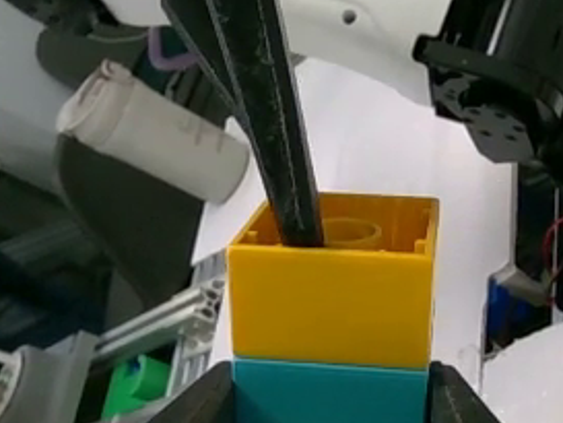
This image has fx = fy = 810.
Roughly how far is the surface at (50, 252) from the surface at (240, 192) in the actual scene (cm)? Return JSON. Answer: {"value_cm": 230.2}
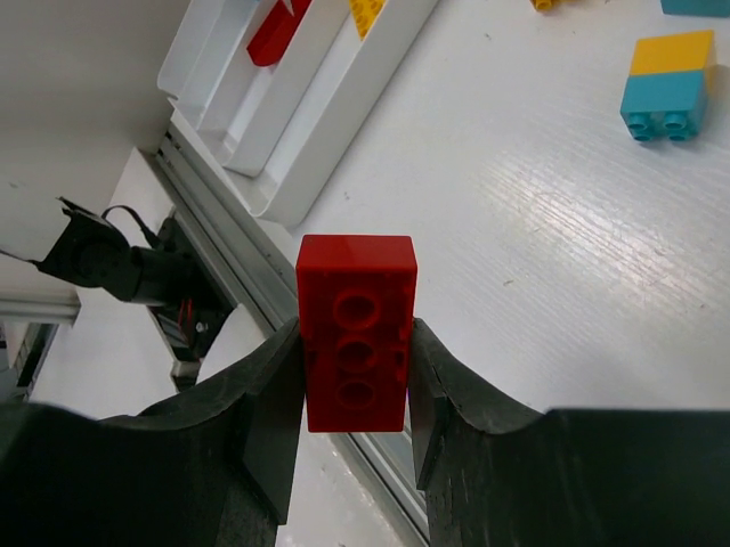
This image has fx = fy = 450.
Roughly how far is the surface at (705, 218) from the surface at (66, 311) in the actual scene (cm)? Return JSON. Answer: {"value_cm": 84.6}
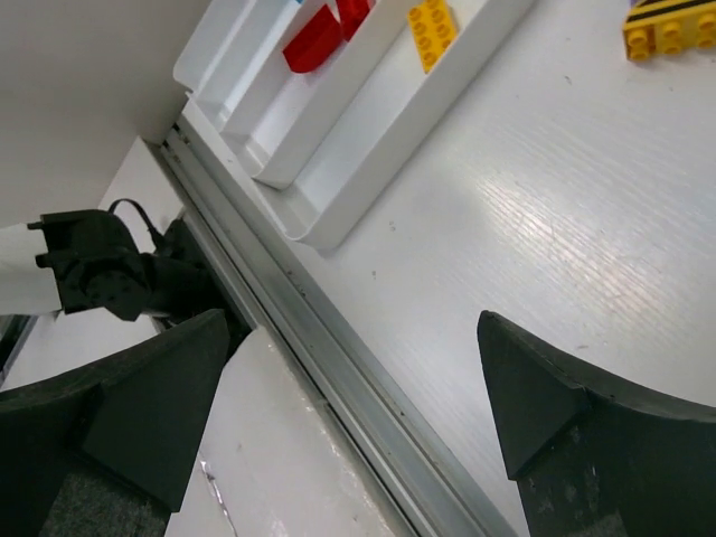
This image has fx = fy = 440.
Roughly how far is the surface at (652, 301) from the surface at (523, 126) in the actual scene (cm)? Return JSON. Answer: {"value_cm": 14.2}
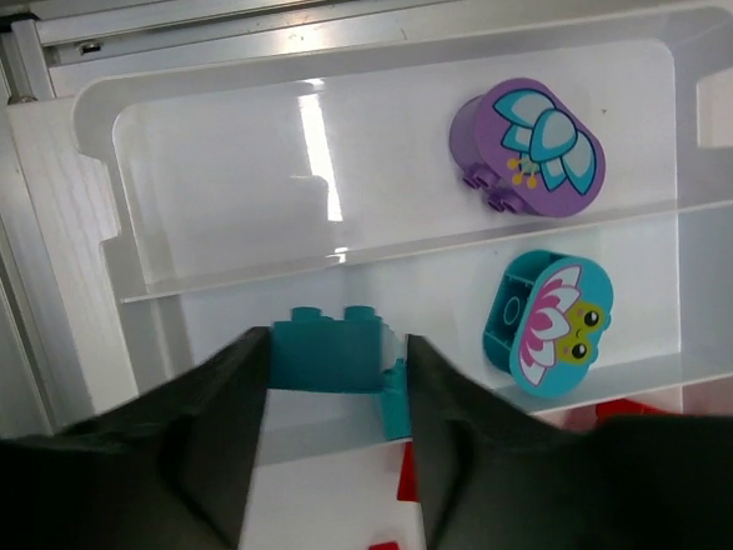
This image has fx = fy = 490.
Roughly how far is the surface at (299, 401) from the surface at (200, 85) in the actual scene (cm)? Return JSON. Answer: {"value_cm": 14.5}
